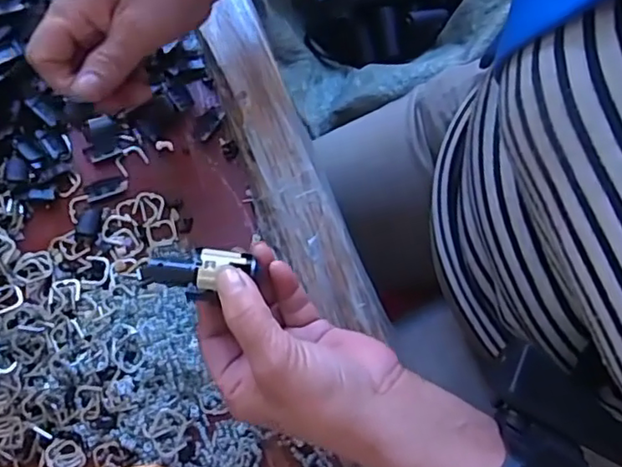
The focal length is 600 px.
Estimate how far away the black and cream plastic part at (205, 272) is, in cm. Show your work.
Edges: (139, 269), (257, 269)
Actual span ≈ 5.7 cm
Apparent span = 257 - 139 = 118 px
Distance = focal length · actual span / apparent span = 600 · 5.7 / 118 = 29.0 cm
